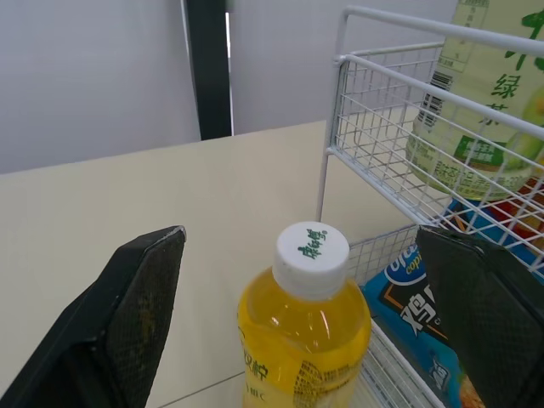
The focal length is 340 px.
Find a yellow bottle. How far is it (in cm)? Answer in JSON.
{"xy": [303, 340], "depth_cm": 13.7}
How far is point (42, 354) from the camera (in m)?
0.056
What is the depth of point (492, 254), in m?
0.073
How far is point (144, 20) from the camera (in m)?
0.553
